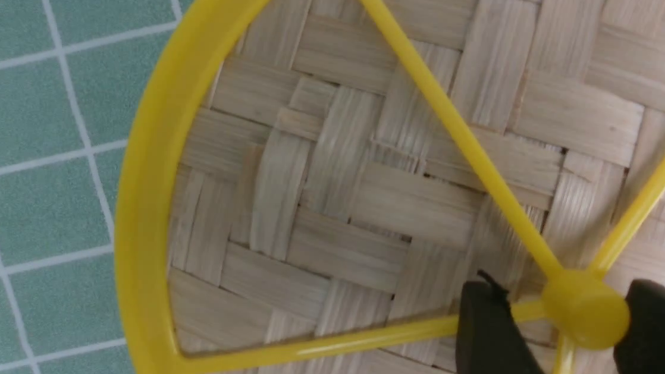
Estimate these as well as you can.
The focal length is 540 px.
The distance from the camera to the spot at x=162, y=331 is fifteen centimetres.
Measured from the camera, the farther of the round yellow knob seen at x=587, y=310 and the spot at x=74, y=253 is the spot at x=74, y=253.
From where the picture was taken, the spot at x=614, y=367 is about eleven centimetres away.
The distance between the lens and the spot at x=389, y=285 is fourteen centimetres.
